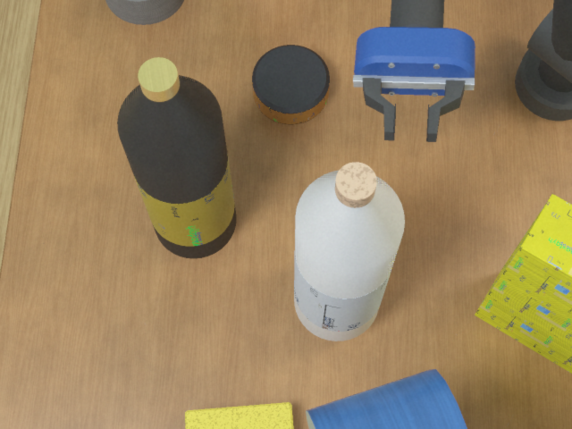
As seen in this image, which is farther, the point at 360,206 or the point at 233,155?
the point at 233,155

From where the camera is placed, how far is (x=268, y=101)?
103.3cm

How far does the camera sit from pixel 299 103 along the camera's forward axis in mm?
1032

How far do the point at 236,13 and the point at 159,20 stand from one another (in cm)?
8.9

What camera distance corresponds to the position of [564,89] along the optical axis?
3.383 feet

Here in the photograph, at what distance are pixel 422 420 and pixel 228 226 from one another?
368 mm

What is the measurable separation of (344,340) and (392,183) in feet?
0.59

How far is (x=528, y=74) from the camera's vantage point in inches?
41.10

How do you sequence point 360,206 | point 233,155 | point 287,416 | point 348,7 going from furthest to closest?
point 348,7, point 233,155, point 287,416, point 360,206

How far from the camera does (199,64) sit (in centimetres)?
109.0

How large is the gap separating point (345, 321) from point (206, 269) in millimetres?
177

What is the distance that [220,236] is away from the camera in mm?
977

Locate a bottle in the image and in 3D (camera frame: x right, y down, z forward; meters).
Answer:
[344,250], at (0.045, 0.028, 0.743)

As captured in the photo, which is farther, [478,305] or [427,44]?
[478,305]

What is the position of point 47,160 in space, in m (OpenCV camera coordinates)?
(-0.259, -0.059, 1.048)

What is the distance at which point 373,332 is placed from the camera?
978mm

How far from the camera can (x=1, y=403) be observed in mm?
953

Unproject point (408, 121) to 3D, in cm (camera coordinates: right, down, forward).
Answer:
(13.6, -10.3, 106.3)
